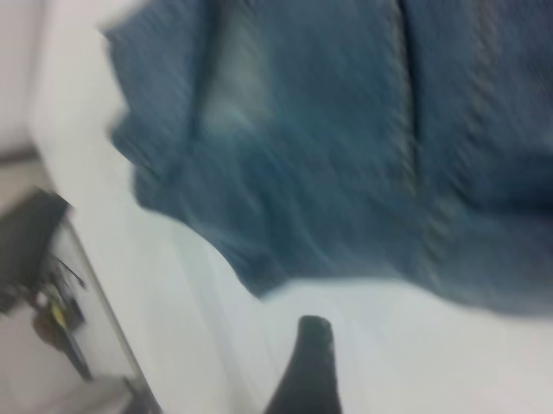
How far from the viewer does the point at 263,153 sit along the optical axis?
34.3cm

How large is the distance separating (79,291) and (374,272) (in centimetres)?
184.9

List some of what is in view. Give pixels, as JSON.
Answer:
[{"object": "denim", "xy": [346, 130]}]

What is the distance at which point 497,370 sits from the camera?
0.251 meters

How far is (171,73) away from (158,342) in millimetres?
466

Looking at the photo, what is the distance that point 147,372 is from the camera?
0.876m

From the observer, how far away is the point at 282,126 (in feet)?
1.029

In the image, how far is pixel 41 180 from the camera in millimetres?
1012

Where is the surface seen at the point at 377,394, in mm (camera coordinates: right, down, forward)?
(68, 119, 343)

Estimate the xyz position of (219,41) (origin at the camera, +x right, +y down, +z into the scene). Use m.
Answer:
(-0.034, -0.110, 0.341)

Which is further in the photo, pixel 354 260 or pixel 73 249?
pixel 73 249

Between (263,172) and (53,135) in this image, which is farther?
(53,135)

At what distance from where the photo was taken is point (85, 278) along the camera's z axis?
1776 millimetres

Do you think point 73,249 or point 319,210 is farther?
point 73,249

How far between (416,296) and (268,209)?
0.123 m

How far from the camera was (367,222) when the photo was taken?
281 mm

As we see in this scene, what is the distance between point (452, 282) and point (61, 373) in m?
3.547

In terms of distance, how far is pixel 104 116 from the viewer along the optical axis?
579 mm
